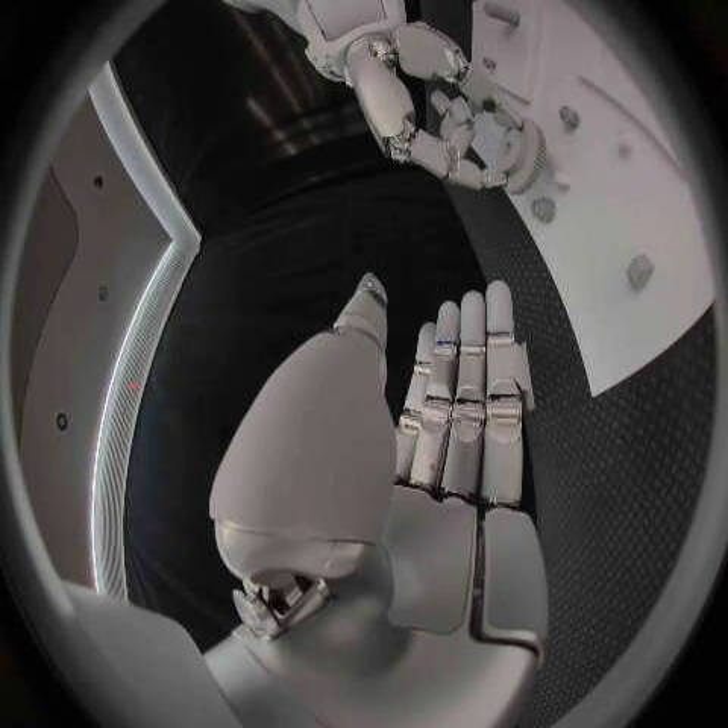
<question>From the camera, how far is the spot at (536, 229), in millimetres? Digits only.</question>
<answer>189</answer>
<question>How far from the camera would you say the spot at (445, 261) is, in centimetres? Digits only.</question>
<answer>88.0</answer>
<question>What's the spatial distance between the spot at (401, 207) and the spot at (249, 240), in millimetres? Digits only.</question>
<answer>1018</answer>
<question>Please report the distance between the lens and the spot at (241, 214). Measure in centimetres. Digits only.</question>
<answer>133.3</answer>
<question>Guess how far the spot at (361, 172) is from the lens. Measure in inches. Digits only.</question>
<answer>51.3</answer>
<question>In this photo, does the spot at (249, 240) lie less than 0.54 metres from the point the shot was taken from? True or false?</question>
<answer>false</answer>
